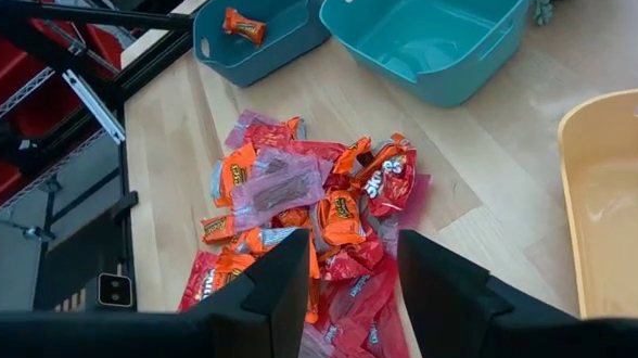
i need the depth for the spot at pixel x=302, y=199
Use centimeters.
Roughly 37.5 centimeters.

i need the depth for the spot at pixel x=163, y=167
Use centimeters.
Roughly 56.0 centimeters.

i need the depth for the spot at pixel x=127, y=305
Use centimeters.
Roughly 44.4 centimeters.

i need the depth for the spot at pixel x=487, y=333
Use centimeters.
Roughly 5.8 centimeters.

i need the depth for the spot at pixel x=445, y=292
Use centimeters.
Roughly 7.3 centimeters.

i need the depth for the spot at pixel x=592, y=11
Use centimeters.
Roughly 34.5 centimeters.

